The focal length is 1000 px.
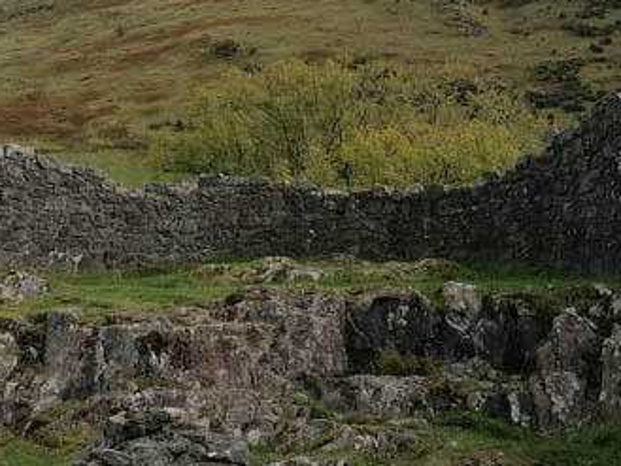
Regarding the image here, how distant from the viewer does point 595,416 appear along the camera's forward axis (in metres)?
14.5

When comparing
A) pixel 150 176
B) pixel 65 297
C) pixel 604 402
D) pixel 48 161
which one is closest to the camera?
pixel 604 402

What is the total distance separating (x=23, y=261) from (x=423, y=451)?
45.9 feet

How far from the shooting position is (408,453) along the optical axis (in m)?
13.7

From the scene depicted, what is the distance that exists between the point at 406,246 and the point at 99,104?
5236 cm

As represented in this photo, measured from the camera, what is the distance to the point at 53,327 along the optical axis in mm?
17911

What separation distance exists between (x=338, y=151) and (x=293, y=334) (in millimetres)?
24621

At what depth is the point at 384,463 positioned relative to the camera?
13.3m

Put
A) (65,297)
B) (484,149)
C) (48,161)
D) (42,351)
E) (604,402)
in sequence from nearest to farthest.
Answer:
(604,402) < (42,351) < (65,297) < (48,161) < (484,149)

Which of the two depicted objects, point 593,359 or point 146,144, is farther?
point 146,144

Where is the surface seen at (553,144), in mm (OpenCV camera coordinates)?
(5200, -1914, 21960)

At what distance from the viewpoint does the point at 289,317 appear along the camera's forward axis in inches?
699

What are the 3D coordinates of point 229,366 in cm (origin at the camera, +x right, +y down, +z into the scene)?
(-141, 230, 1713)

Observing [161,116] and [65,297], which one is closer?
[65,297]

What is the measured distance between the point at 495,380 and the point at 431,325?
6.10 ft

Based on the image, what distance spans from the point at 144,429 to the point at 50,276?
12.7m

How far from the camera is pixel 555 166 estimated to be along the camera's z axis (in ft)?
71.6

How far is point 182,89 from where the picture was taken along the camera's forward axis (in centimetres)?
7799

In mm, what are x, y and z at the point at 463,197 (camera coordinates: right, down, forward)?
(3894, -928, 26100)

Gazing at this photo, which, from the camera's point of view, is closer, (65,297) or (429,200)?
(65,297)

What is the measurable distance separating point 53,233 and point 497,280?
446 inches

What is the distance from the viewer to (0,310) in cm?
1925

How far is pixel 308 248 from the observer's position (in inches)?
1083
